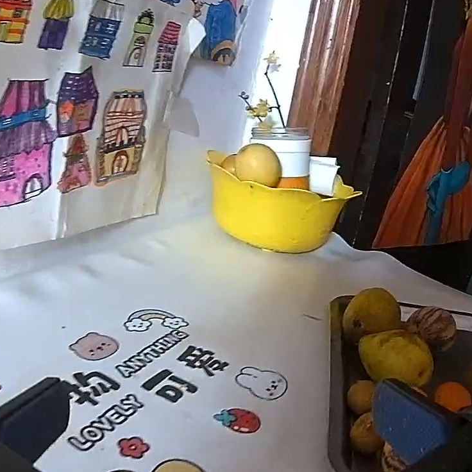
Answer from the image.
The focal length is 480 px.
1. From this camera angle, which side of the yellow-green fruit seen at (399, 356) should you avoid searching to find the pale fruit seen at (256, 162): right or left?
right
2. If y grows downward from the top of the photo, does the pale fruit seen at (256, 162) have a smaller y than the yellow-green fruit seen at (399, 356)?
yes
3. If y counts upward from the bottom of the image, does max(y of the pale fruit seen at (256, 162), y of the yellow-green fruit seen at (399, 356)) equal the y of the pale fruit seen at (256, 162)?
yes
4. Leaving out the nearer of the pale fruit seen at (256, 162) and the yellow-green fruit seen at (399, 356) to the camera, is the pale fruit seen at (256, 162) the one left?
yes
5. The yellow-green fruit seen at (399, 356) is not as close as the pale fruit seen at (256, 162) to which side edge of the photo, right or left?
left
